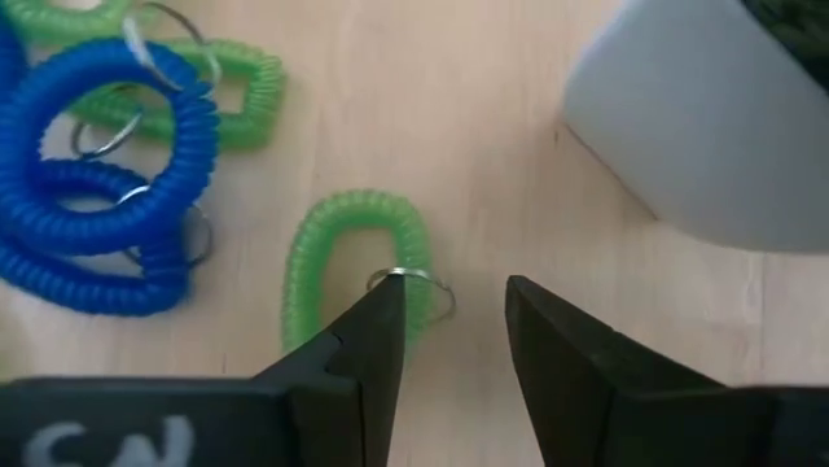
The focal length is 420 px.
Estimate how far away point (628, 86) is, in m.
0.091
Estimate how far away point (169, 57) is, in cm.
10.1
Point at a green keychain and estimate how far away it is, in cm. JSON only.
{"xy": [105, 108], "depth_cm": 10.8}
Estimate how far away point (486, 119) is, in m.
0.128
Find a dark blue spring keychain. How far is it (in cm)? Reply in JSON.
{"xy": [47, 231], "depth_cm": 9.7}
